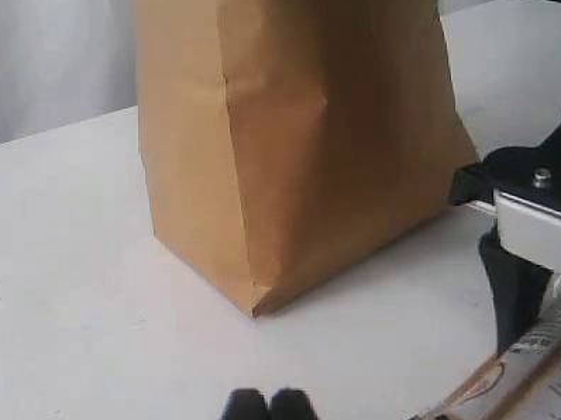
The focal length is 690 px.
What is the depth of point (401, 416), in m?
0.351
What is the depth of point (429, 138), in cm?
42.2
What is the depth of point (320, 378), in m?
0.379
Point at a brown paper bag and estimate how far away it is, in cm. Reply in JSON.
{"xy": [306, 138], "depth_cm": 36.1}
